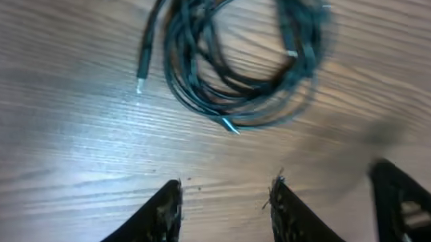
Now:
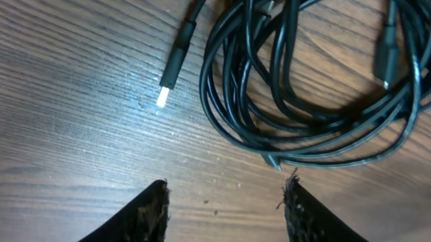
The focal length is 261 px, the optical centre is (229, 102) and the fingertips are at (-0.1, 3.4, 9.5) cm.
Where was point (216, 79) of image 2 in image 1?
[176, 70]
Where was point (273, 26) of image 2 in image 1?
[205, 24]
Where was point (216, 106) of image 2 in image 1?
[182, 90]
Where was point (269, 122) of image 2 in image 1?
[222, 96]
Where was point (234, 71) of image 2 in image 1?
[187, 62]
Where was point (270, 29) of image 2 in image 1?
[201, 28]
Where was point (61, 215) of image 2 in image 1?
[69, 216]
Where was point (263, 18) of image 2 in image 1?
[196, 21]
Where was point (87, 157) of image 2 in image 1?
[88, 153]
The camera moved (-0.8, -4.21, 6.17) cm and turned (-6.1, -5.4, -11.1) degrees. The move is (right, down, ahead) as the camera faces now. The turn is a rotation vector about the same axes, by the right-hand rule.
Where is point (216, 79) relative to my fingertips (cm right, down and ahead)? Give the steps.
Same point in image 1: (176, 70)
Lens distortion: small
With the camera's turn undone = (176, 70) rotated by (6.1, 5.4, 11.1) degrees = (210, 35)
Disparity in y = 35 − 79 = -44 px
Pixels from centre = 35 − 102 = -67 px
Depth = (focal length × move down − pixels from centre × move ahead) / disparity = (261 × (-4.21) − (-67) × 6.17) / (-44) = (-1098.81 − (-413.39)) / (-44) = -685.42 / (-44) = 15.6 cm
Right of the camera = (x − centre x) × depth / focal length = (216 − 229) × 15.6 / 261 = -0.8 cm
Down from the camera = (y − centre y) × depth / focal length = (79 − 102) × 15.6 / 261 = -1.4 cm
From the fingertips = (right, down, depth) − fingertips = (-0.8, -1.4, 15.6) − (-0.1, 3.4, 9.5) = (-0.7, -4.8, 6.1) cm
Is that point where the fingertips would close? no
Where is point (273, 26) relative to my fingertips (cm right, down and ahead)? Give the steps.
Same point in image 1: (205, 24)
Lens distortion: small
With the camera's turn undone = (205, 24) rotated by (6.1, 5.4, 11.1) degrees = (248, -8)
Disparity in y = -8 − 26 = -34 px
Pixels from centre = -8 − 102 = -110 px
Depth = (focal length × move down − pixels from centre × move ahead) / disparity = (261 × (-4.21) − (-110) × 6.17) / (-34) = (-1098.81 − (-678.7)) / (-34) = -420.11 / (-34) = 12.4 cm
Right of the camera = (x − centre x) × depth / focal length = (273 − 229) × 12.4 / 261 = 2.1 cm
Down from the camera = (y − centre y) × depth / focal length = (26 − 102) × 12.4 / 261 = -3.6 cm
From the fingertips = (right, down, depth) − fingertips = (2.1, -3.6, 12.4) − (-0.1, 3.4, 9.5) = (2.2, -7.0, 2.9) cm
Is that point where the fingertips would close? no
